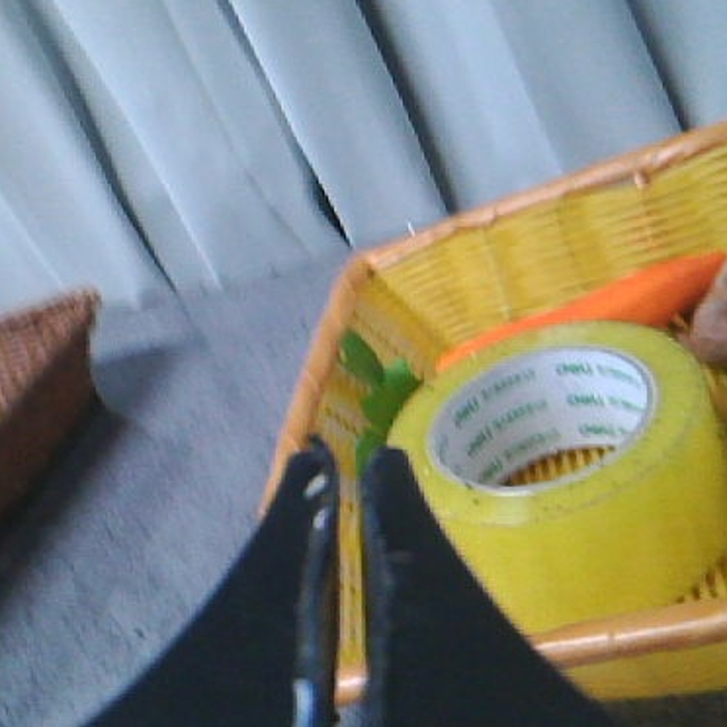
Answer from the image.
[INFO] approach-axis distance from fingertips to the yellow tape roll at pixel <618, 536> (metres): 0.139
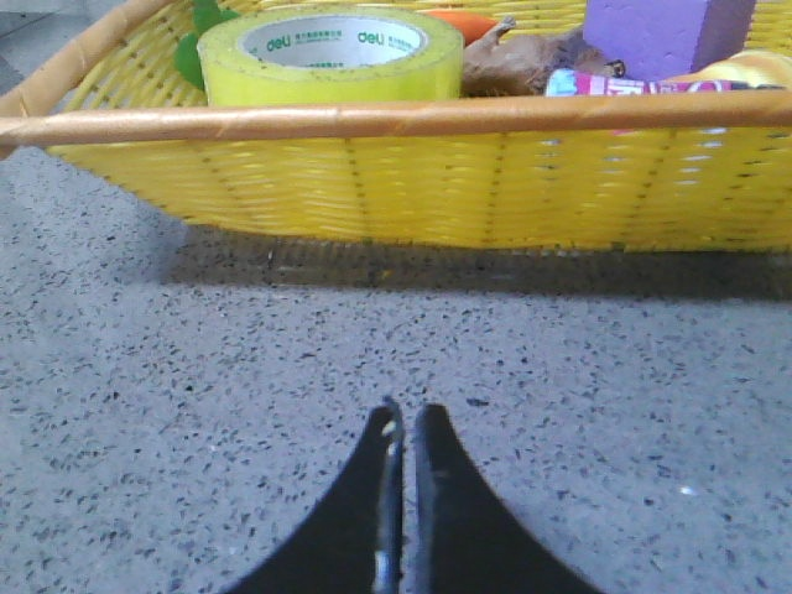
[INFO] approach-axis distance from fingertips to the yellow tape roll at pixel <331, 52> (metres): 0.226
